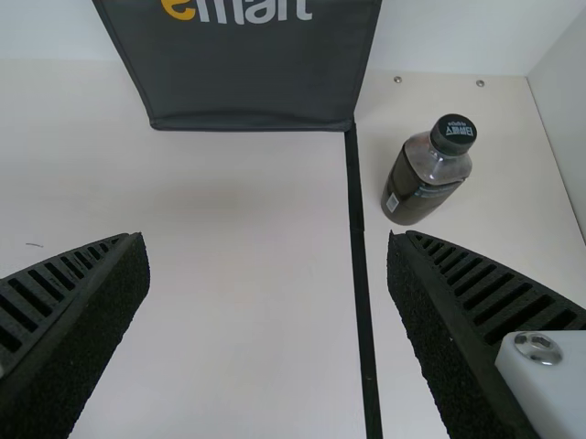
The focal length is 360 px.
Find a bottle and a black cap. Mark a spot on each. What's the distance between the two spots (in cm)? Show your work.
Bottle: at (434, 164), depth ≈ 36.4 cm
Black cap: at (454, 132), depth ≈ 33.9 cm
Difference in the image plane ≈ 2.8 cm
Depth difference = 36.4 − 33.9 = 2.5 cm
Straight-line distance = √(difference in the image plane² + depth difference²) = √(2.8² + 2.5²) = 3.8 cm
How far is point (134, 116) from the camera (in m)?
0.534
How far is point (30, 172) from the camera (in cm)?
48.7
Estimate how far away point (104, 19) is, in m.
0.374
